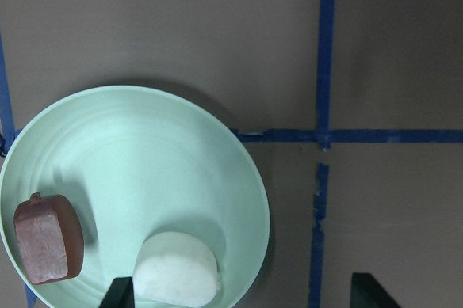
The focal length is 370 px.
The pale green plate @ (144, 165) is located 6 inches from the end effector's fingertips.
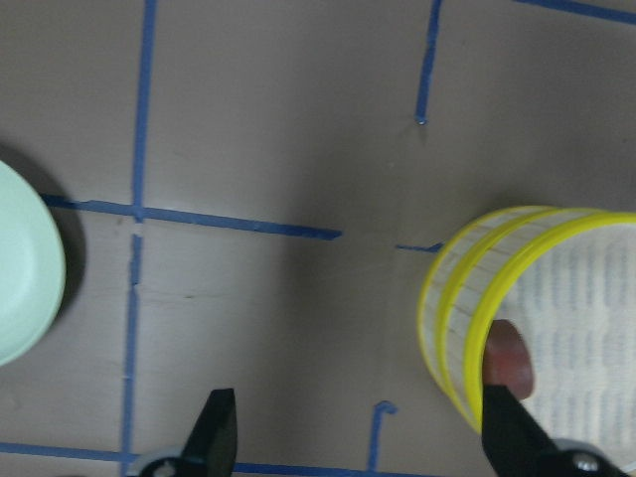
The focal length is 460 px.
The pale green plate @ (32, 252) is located 14 inches from the end effector's fingertips.
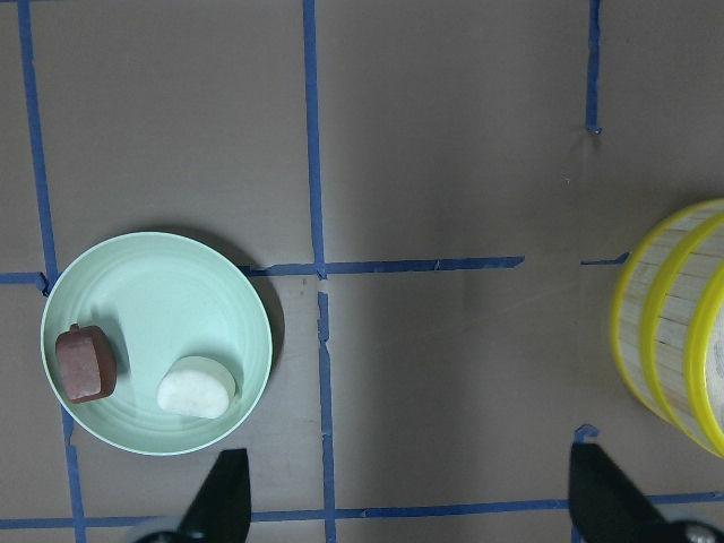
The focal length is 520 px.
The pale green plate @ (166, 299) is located 14 inches from the end effector's fingertips.
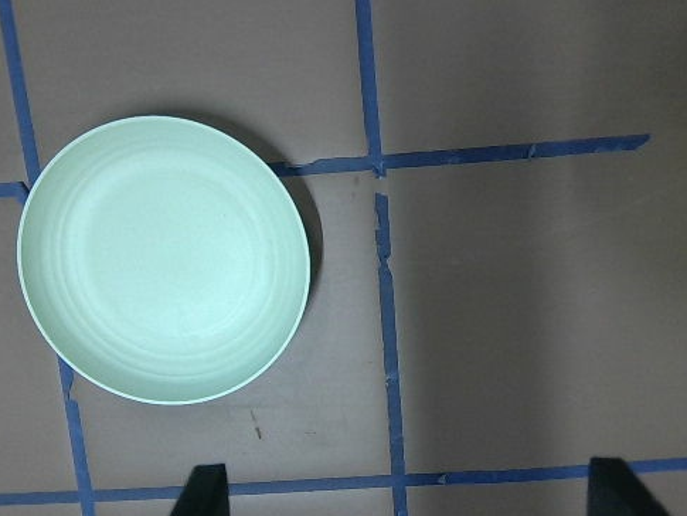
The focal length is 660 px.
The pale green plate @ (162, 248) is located 14 inches from the end effector's fingertips.
